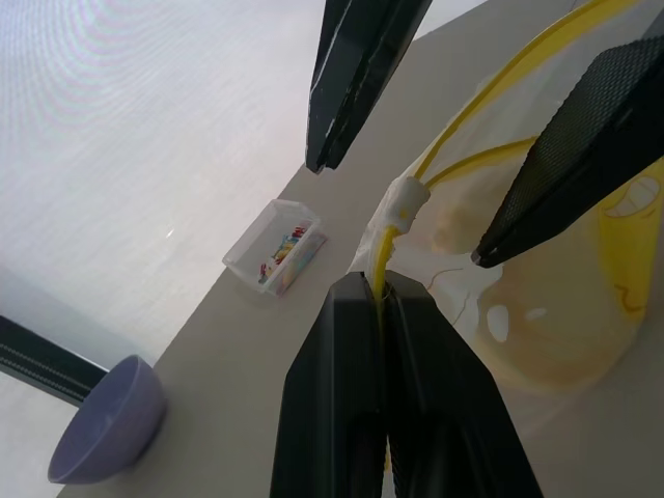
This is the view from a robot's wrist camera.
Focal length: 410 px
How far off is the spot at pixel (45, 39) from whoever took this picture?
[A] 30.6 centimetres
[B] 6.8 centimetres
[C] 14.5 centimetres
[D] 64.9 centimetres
[D] 64.9 centimetres
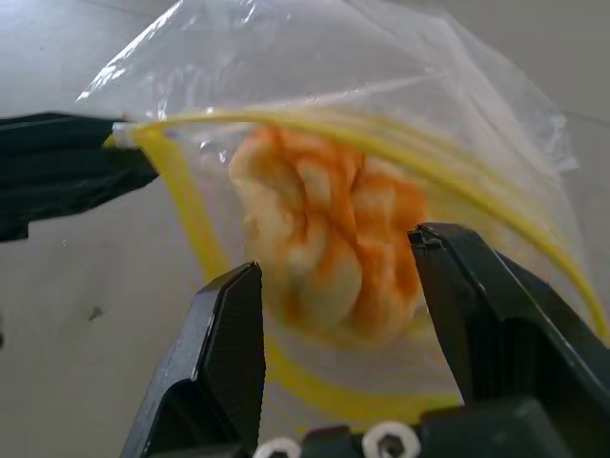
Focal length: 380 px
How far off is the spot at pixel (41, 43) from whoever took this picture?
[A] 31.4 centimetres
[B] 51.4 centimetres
[A] 31.4 centimetres
